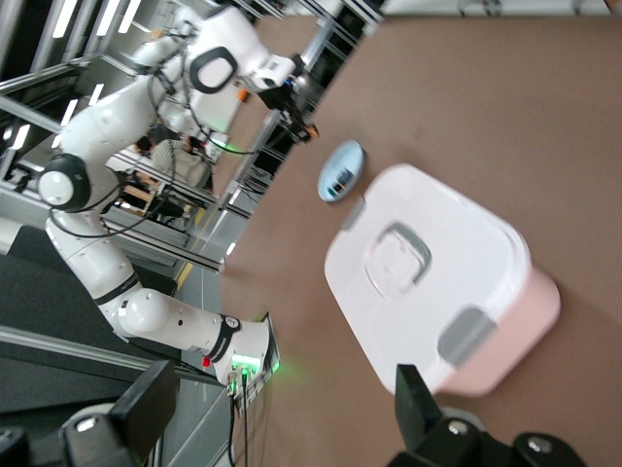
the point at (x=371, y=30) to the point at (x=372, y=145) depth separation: 32.3 cm.
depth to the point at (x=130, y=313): 79.4 cm.
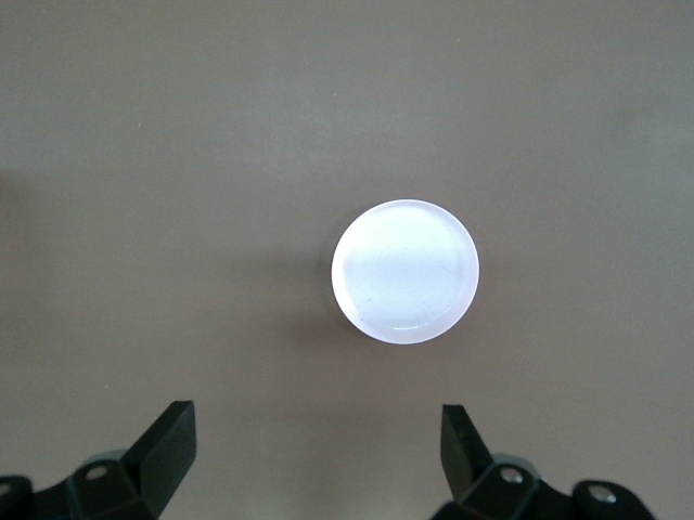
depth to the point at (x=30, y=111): 50.8 cm.
